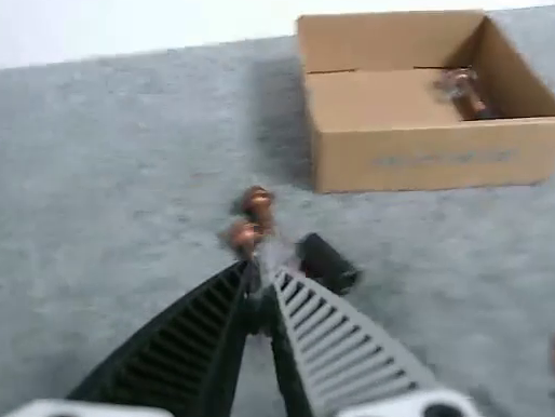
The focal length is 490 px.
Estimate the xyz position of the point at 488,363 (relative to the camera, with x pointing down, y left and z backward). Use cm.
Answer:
(7.0, -9.5, -22.1)

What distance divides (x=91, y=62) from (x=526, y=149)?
357 mm

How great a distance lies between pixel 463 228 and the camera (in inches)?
10.98

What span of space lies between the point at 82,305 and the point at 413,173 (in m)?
0.198

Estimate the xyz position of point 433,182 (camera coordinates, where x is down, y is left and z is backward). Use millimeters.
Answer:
(-16, -97, -300)

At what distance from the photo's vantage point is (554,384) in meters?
0.213

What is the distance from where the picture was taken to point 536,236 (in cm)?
27.3

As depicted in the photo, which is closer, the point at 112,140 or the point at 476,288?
the point at 476,288

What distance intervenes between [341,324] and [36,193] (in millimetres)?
271

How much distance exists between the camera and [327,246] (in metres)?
0.259

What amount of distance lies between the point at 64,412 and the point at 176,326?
0.032m

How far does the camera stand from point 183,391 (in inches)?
3.41

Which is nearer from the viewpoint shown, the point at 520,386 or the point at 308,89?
the point at 520,386

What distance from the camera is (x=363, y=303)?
0.246 m

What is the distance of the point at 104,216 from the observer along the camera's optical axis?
295 mm

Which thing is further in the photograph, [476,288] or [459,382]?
[476,288]

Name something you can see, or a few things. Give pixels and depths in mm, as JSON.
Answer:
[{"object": "sleeve", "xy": [461, 93], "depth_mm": 366}, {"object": "cardboard box", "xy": [434, 158], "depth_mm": 286}]

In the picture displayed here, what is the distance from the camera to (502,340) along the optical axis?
0.228 metres
